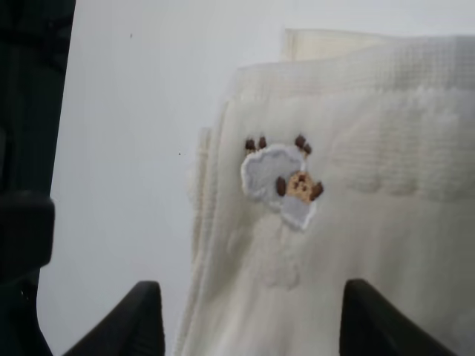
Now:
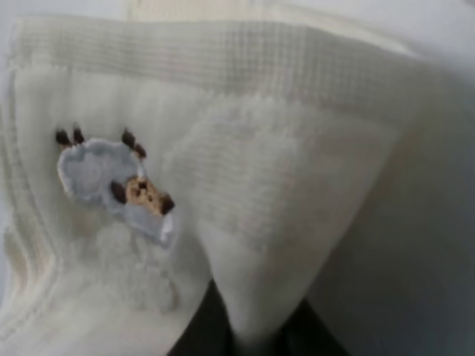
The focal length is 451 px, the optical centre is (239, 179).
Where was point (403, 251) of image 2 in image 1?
out of view
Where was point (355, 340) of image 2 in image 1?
out of view
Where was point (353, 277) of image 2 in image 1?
out of view
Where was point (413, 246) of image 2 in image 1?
out of view
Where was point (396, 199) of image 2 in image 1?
out of view
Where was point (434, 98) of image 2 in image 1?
out of view
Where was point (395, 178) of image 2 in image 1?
out of view
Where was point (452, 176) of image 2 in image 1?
out of view
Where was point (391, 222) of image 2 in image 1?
out of view
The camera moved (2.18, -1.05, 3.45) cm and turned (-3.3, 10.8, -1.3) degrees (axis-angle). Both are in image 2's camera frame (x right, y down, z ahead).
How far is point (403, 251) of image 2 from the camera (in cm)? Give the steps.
In image 1: out of view, so can't triangulate
Estimated depth ≈ 9.3 cm
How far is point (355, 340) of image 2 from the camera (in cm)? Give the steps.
In image 1: out of view, so can't triangulate
Estimated depth ≈ 10.1 cm
